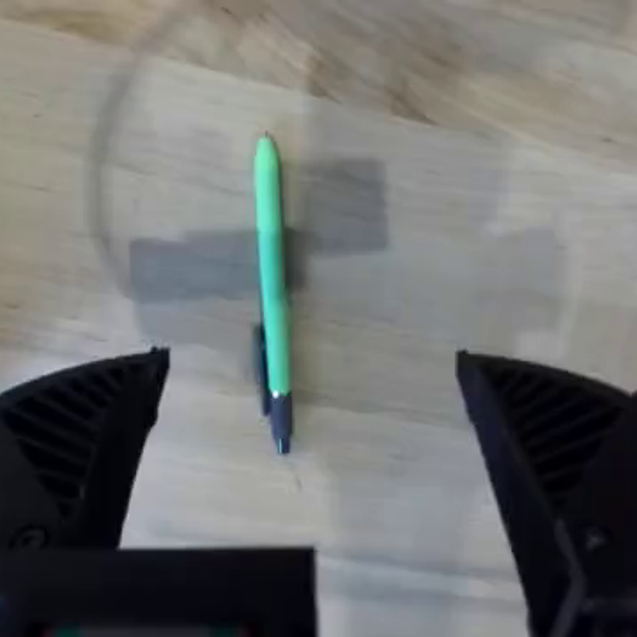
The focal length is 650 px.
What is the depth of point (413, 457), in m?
0.33
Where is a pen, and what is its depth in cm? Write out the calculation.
Position in the image: (273, 285)
Endpoints: (269, 137), (275, 446)
Apparent size = sqrt((275 - 269)^2 + (446 - 137)^2) = 309 px
Actual size: about 14.3 cm
Depth = focal length * actual size / apparent size = 650 * 14.3 / 309 = 30.1 cm
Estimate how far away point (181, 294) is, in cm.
28.6
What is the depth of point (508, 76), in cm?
26.6
